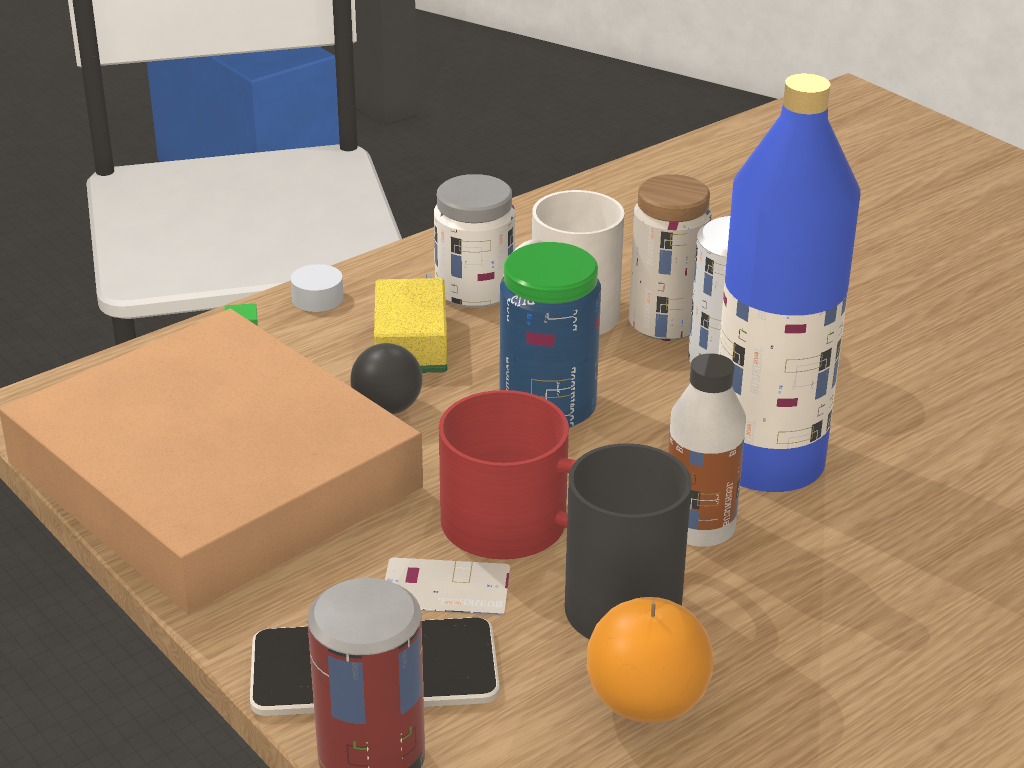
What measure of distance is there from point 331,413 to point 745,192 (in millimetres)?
347

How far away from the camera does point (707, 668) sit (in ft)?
3.648

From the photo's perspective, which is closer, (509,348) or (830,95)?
(509,348)

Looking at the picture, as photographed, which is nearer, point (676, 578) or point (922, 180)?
point (676, 578)

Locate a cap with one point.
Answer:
(317, 288)

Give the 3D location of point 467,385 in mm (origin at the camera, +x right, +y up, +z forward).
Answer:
(-36, -1, 1453)

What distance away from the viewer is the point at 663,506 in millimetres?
1212

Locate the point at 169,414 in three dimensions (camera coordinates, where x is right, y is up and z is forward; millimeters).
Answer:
(-254, -23, 1328)

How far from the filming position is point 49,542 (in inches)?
108.05

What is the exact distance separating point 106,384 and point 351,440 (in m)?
0.204

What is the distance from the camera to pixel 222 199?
8.848ft

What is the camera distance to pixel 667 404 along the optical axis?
1.433 meters

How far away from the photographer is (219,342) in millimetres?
1410

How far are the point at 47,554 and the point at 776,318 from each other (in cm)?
174.2

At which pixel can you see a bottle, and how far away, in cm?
(710,447), 123.5 cm

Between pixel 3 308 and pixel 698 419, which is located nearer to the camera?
pixel 698 419

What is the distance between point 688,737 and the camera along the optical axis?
1.127 m

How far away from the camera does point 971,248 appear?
5.398 ft

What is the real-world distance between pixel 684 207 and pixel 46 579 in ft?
5.088
